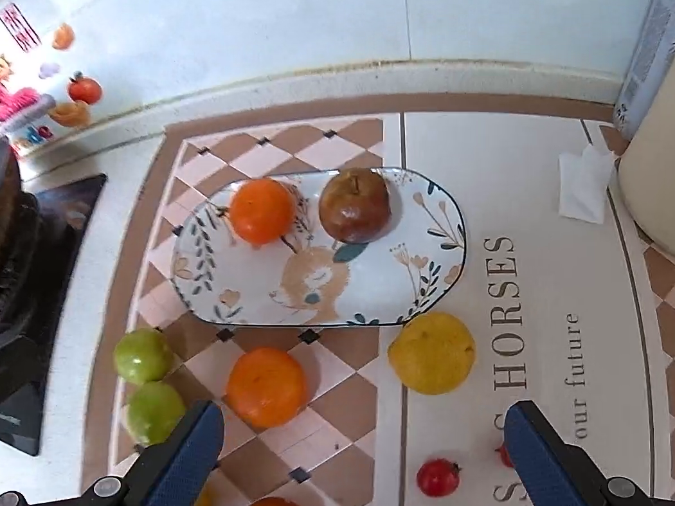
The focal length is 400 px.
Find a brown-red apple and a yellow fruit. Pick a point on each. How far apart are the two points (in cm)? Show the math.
Brown-red apple: pixel (353, 206), depth ≈ 31.8 cm
Yellow fruit: pixel (432, 353), depth ≈ 26.8 cm
Offset in the image plane ≈ 12.5 cm
Depth offset = 31.8 − 26.8 = 5.0 cm
Straight-line distance = √(offset in the image plane² + depth offset²) = √(12.5² + 5.0²) = 13.5 cm
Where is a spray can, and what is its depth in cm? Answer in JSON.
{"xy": [657, 45], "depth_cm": 25.9}
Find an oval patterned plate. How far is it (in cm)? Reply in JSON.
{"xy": [251, 298], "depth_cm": 35.8}
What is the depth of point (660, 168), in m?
0.279
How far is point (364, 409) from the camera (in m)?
0.317
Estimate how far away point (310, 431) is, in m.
0.315
